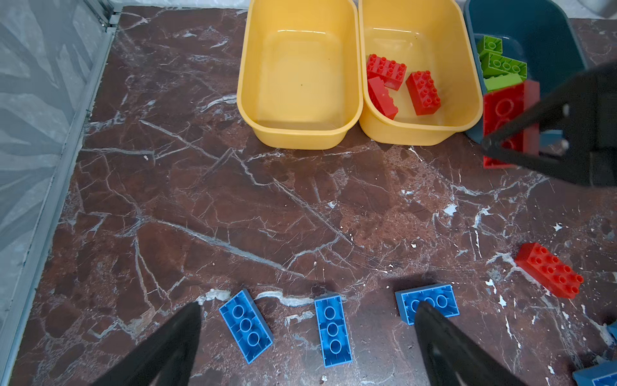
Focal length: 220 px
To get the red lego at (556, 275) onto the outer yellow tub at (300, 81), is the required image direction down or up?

up

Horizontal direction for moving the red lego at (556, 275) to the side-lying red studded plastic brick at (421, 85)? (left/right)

left

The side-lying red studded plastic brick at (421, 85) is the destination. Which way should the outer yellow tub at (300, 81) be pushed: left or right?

right

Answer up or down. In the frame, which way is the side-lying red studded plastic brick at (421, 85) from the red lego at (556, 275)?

up

